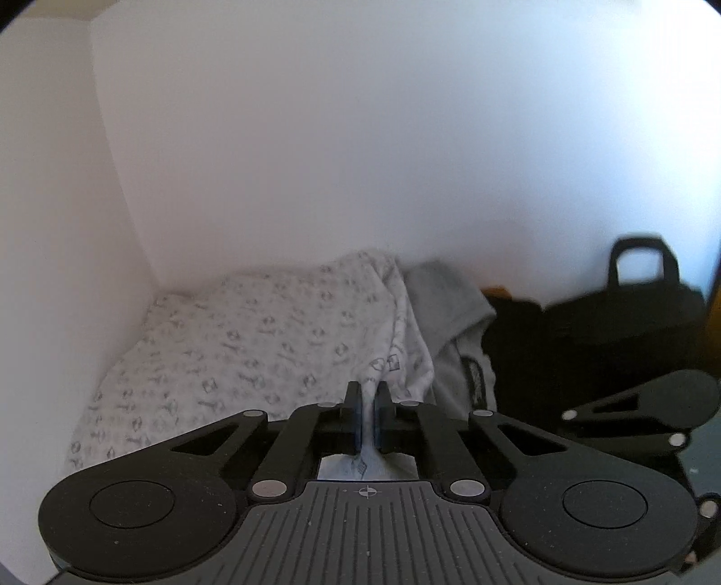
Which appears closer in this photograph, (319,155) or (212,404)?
(212,404)

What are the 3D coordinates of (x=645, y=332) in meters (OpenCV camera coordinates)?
(0.314, 0.031, 0.282)

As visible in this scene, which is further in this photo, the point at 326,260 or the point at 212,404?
the point at 326,260

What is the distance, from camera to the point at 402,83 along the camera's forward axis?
0.280 m

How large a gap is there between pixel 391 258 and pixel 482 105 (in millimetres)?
195

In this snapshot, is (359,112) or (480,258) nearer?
(359,112)

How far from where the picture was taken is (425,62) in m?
0.265

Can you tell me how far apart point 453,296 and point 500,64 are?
25.2cm

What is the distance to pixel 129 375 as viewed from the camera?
0.240 m

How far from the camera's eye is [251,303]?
316 millimetres

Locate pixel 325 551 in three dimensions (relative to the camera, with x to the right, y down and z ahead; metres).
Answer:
(-0.007, 0.041, 0.045)

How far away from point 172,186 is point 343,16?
255 millimetres

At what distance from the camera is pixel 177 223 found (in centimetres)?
33.8

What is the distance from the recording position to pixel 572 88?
26.5 centimetres

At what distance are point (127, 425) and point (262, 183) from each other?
0.266 m

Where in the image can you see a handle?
(669, 264)

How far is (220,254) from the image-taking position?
0.366 metres

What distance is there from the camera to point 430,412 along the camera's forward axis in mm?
96
